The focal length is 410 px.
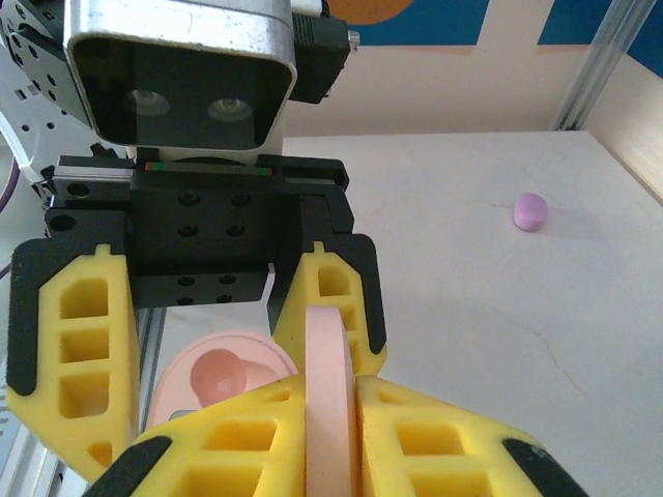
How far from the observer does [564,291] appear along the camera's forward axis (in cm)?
49.0

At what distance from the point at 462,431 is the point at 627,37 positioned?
84.0cm

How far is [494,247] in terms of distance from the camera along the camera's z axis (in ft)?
1.75

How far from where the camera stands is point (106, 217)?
0.12m

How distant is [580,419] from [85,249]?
1.460ft

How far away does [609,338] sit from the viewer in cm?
44.9

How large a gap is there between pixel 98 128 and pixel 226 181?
1.86 inches

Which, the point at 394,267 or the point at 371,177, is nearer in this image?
the point at 394,267

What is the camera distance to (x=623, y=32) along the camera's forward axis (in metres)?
0.66

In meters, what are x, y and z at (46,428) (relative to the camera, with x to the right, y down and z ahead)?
(-0.064, 0.041, 0.091)

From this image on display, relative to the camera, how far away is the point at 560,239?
0.55 metres

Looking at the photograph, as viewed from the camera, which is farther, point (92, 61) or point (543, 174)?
point (543, 174)

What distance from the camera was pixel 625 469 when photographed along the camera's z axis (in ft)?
1.18

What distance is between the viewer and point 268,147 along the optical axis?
0.467 ft

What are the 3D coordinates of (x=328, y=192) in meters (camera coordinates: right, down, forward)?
(0.000, -0.020, 0.146)

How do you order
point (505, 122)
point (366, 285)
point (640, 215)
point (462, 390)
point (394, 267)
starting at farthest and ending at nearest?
1. point (505, 122)
2. point (640, 215)
3. point (394, 267)
4. point (462, 390)
5. point (366, 285)

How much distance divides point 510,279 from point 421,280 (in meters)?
0.11

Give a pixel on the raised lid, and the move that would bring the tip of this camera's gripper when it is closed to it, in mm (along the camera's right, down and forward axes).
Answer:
(329, 392), offset (-1, -8, -23)
